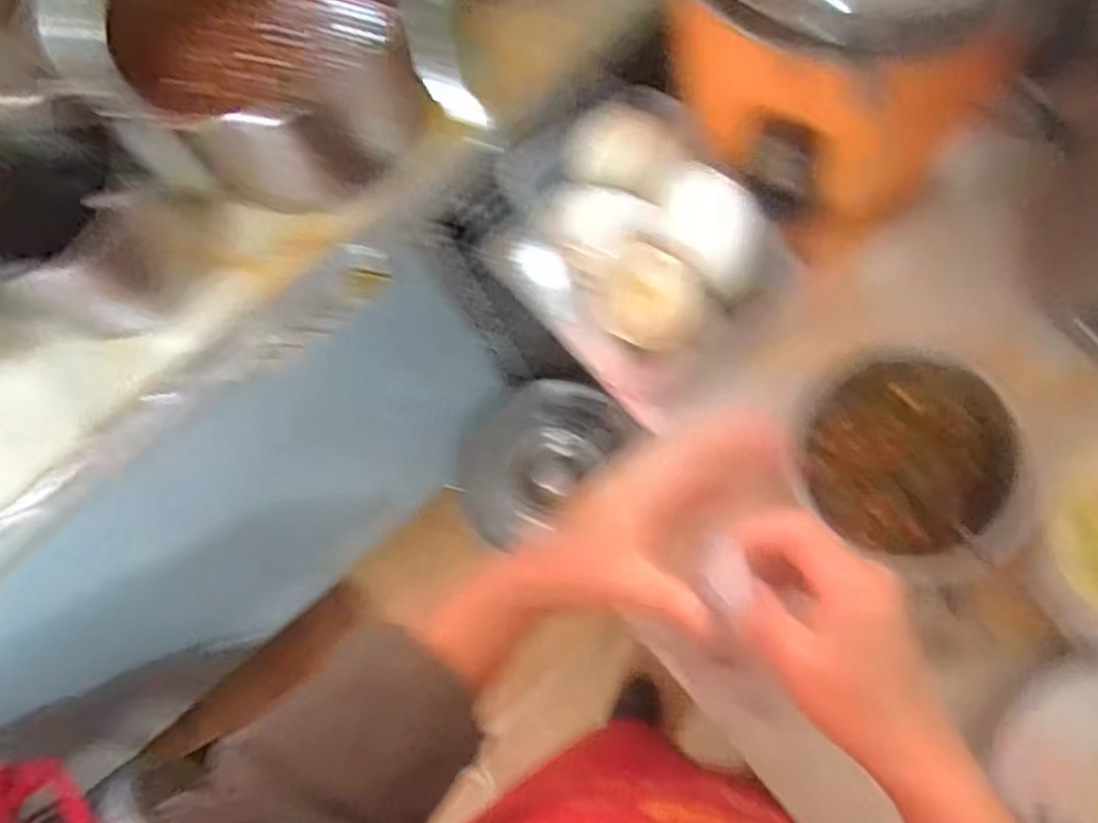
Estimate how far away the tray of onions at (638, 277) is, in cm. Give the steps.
Opposite edges: (514, 144), (725, 360)
Real span ≈ 31.1 cm
Span in pixels = sqrt((725 - 514)^2 + (360 - 144)^2) = 302 px
Focal length ≈ 720 px
Depth = focal length * real span / span in pixels = 720 * 31.1 / 302 = 74.1 cm
